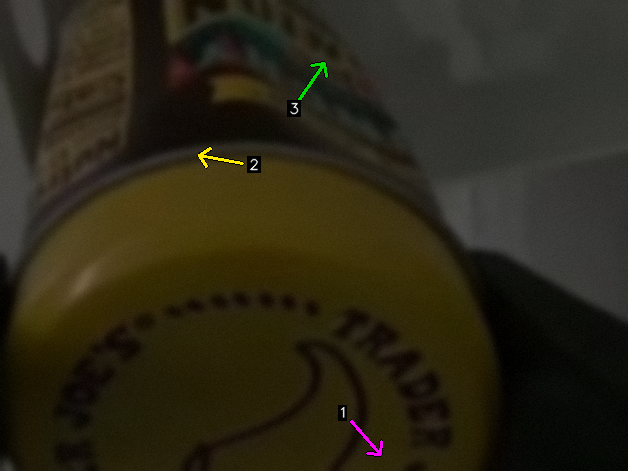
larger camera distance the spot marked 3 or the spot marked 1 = the spot marked 3
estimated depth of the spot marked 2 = 85 mm
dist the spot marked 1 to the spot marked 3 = 45 mm
